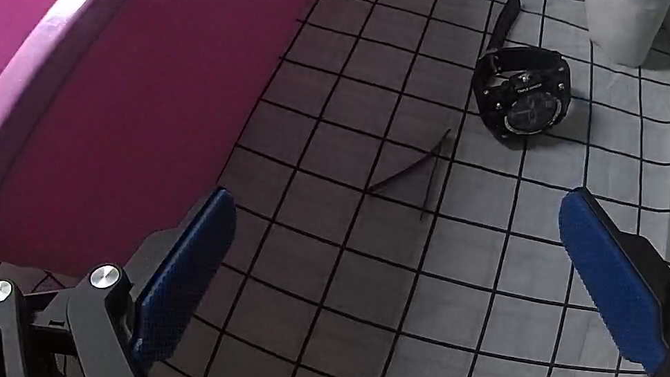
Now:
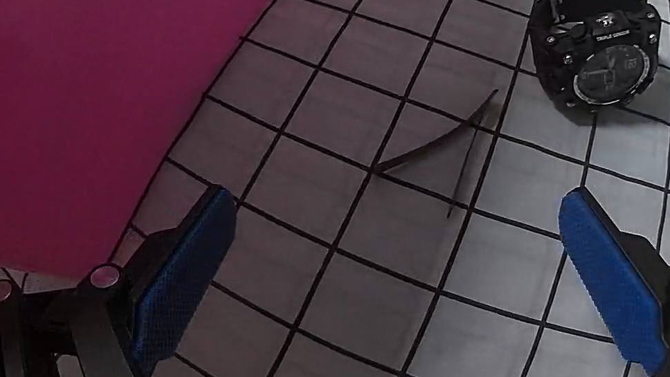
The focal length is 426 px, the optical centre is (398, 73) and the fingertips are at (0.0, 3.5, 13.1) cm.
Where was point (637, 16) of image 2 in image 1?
[550, 71]
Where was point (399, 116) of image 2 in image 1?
[381, 152]
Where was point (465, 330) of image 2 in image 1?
[439, 298]
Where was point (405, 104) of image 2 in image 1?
[385, 142]
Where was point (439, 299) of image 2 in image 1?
[419, 277]
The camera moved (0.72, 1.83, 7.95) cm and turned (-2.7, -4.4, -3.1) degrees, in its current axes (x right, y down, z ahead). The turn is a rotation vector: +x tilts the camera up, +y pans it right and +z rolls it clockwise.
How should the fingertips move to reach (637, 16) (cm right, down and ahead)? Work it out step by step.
In image 1: (550, 71)
Lens distortion: too large to triangulate
Depth ≈ 17.2 cm
Right of the camera ≈ 11.0 cm
Down from the camera ≈ -2.6 cm
From the fingertips = (right, down, depth) − fingertips = (11.0, -2.6, 17.2) − (0.0, 3.5, 13.1) = (11.0, -6.1, 4.1) cm
Between the fingers? no
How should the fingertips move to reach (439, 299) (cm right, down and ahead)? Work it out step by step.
In image 1: (419, 277)
Lens distortion: large, but it mostly cancels out here
Corrected for the turn = (419, 277) rotated by (2.7, 4.4, 3.1) degrees = (441, 256)
Disparity in y = 256 − 299 = -43 px
Pixels from centre = 256 − 73 = 183 px
Depth = (focal length × move down − pixels from centre × move ahead) ÷ disparity = (426 × 1.83 − 183 × 7.95) ÷ (-43) = (779.58 − 1454.85) ÷ (-43) = -675.27 ÷ (-43) = 15.7 cm
Right of the camera ≈ 1.7 cm
Down from the camera ≈ 9.4 cm
From the fingertips = (right, down, depth) − fingertips = (1.7, 9.4, 15.7) − (0.0, 3.5, 13.1) = (1.7, 5.9, 2.6) cm
Between the fingers? no
